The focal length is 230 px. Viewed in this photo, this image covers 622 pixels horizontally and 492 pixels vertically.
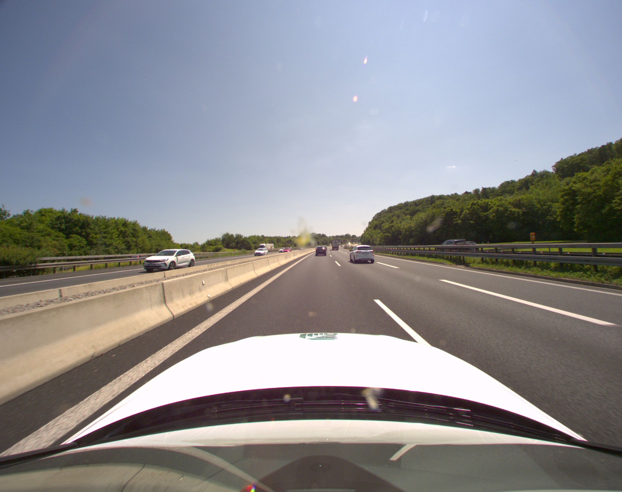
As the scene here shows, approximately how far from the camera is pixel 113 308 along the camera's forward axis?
3826 millimetres

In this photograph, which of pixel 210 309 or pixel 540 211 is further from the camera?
pixel 540 211

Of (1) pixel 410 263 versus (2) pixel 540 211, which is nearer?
(1) pixel 410 263

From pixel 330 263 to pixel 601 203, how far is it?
43.4m

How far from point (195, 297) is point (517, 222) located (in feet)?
301

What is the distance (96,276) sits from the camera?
1397 cm

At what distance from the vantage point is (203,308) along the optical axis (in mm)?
5962

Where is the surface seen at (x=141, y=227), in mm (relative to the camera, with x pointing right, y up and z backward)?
(-56453, 5367, -75655)

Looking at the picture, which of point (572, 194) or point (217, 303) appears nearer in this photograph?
point (217, 303)

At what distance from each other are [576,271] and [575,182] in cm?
4773

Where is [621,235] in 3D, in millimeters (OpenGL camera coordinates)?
(43401, 1220, -32964)

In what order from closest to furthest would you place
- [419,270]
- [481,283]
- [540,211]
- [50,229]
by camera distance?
1. [481,283]
2. [419,270]
3. [50,229]
4. [540,211]

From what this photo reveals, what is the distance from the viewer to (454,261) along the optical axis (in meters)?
19.4

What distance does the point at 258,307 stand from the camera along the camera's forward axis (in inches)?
231

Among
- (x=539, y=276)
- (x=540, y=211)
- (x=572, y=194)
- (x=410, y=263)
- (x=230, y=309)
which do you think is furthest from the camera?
(x=540, y=211)

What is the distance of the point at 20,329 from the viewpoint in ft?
8.60

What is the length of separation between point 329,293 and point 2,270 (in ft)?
65.4

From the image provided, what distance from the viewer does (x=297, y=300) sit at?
6635mm

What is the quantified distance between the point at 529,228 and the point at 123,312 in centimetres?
10053

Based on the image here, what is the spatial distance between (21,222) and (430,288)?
6664cm

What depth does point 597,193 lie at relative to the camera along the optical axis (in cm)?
3408

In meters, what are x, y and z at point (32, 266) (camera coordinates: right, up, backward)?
(-18.48, -1.42, -15.22)

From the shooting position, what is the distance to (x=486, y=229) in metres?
77.0
